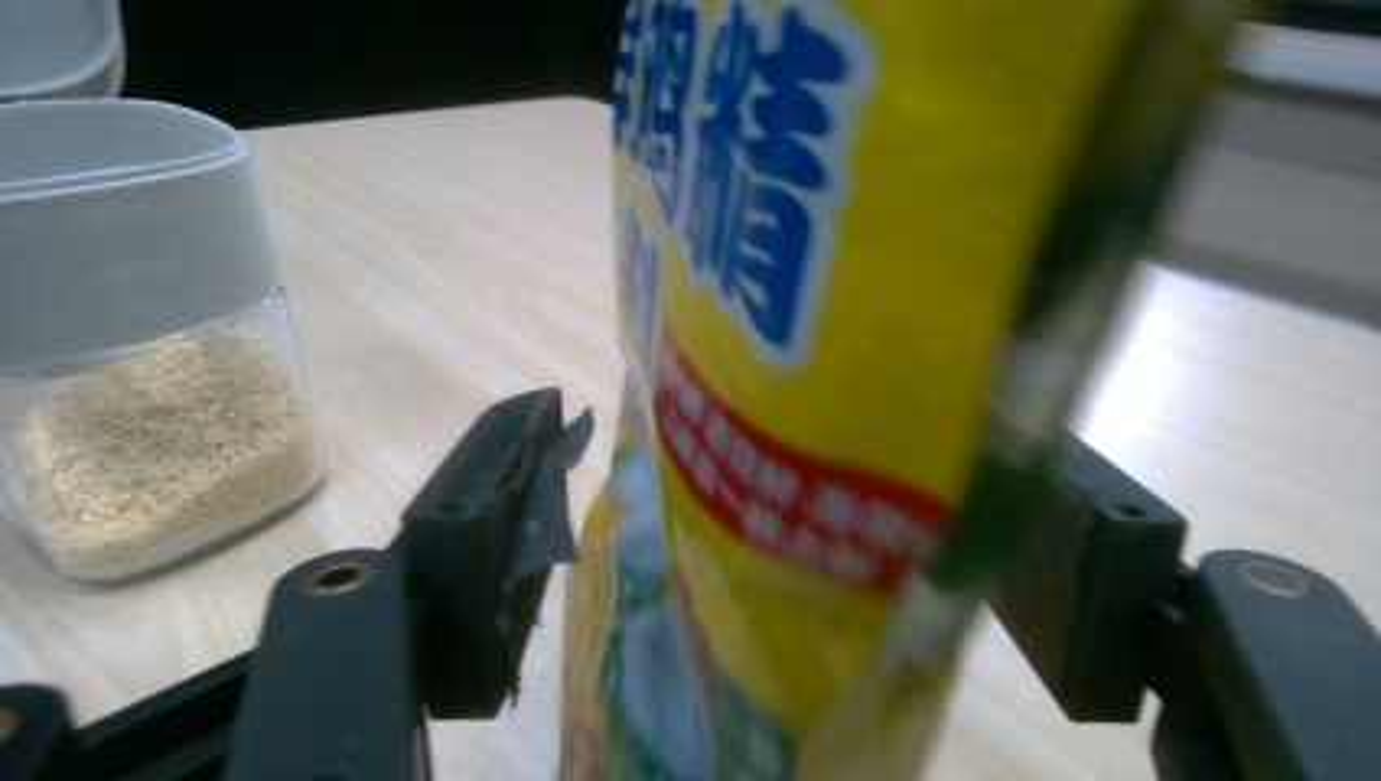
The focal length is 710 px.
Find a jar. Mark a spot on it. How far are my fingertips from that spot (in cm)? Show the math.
Where the fingertips would meet: at (745, 431), depth ≈ 11.2 cm
Jar: at (161, 444), depth ≈ 18.3 cm
Ahead = object depth − fingertip depth = 18.3 − 11.2 = 7.1 cm
Right of the fingertips ≈ -14.7 cm
Down from the fingertips ≈ 0.8 cm
Total distance = √(ahead² + right² + down²) = √(7.1² + (-14.7)² + 0.8²) = 16.3 cm
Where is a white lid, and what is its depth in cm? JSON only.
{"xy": [135, 255], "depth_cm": 15.0}
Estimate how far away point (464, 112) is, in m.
0.638
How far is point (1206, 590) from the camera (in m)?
0.064
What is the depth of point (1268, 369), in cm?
34.0
